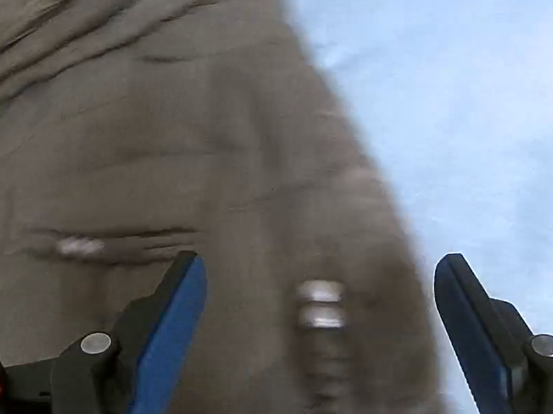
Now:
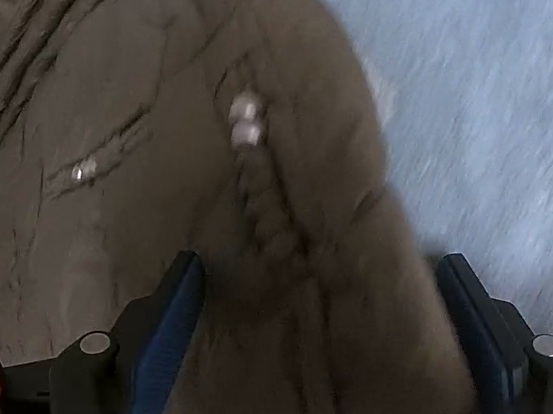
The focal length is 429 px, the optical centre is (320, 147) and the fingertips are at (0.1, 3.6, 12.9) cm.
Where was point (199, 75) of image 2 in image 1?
[260, 220]
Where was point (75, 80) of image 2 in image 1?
[77, 132]
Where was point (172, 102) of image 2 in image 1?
[224, 238]
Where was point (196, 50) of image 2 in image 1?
[260, 192]
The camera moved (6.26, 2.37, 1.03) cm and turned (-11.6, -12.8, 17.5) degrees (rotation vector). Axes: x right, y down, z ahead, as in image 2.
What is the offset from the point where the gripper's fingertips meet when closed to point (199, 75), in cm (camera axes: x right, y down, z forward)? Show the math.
In image 1: (260, 220)
Lens distortion: small
Corrected for the turn = (260, 220) rotated by (11.6, 12.8, -17.5) degrees = (367, 133)
Parallax in x = 367 - 199 = 168 px
Pixels from centre = 367 - 320 = 47 px
Depth = (focal length * move right - pixels from centre * move ahead) / parallax = (429 * 6.26 - 47 * 1.03) / 168 = (2685.54 - 48.41) / 168 = 2637.13 / 168 = 15.7 cm
Right of the camera: about -4.6 cm
Down from the camera: about -2.8 cm
From the fingertips = (right, down, depth) - fingertips = (-4.6, -2.8, 15.7) - (0.1, 3.6, 12.9) = (-4.7, -6.4, 2.8) cm
Between the fingers? no
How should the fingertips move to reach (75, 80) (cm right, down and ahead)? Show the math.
In image 1: (77, 132)
Lens distortion: too large to triangulate
Depth: about 25.0 cm
Right of the camera: about -16.3 cm
Down from the camera: about -4.5 cm
From the fingertips = (right, down, depth) - fingertips = (-16.3, -4.5, 25.0) - (0.1, 3.6, 12.9) = (-16.4, -8.1, 12.1) cm
Between the fingers? no
